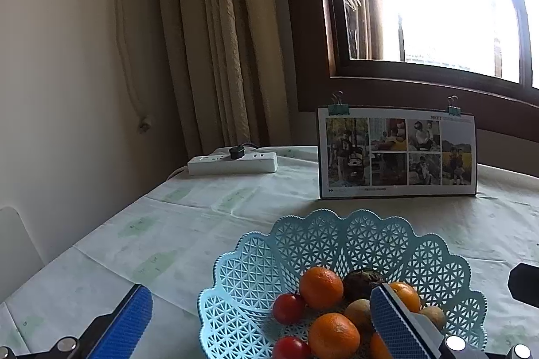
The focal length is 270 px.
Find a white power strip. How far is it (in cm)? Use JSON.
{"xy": [252, 163], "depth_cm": 53.4}
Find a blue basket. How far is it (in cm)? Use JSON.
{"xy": [240, 331], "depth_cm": 19.7}
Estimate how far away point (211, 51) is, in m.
0.717
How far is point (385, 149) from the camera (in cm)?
38.6
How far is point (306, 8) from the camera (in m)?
0.674
